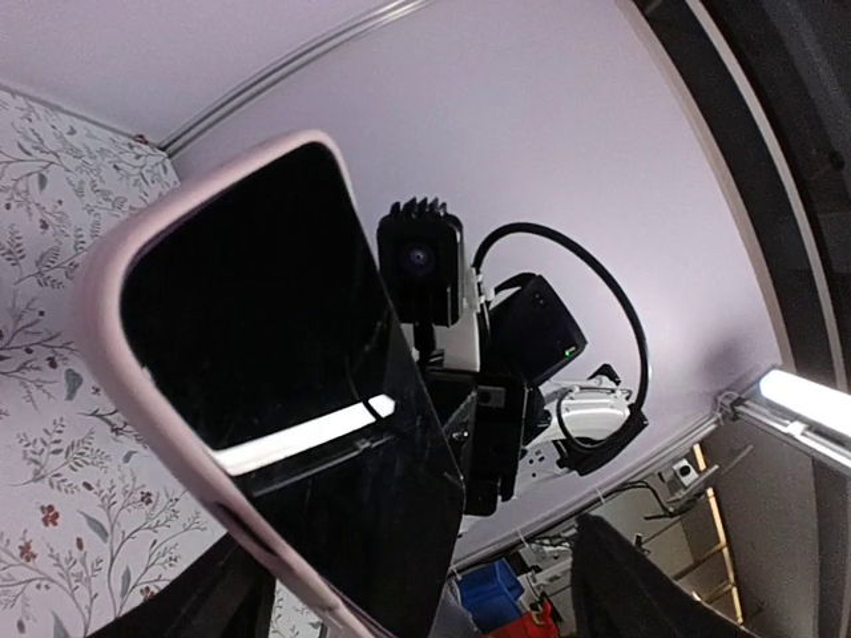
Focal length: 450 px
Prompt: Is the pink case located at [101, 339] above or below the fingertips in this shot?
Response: In the shot, the pink case located at [101, 339] is above the fingertips.

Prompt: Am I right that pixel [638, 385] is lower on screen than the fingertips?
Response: No.

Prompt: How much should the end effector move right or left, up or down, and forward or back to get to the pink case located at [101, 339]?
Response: Roughly 4.1 centimetres left, 6.4 centimetres up and 2.1 centimetres back.

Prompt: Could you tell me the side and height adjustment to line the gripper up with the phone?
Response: 3.0 centimetres left and 5.4 centimetres up should do it.

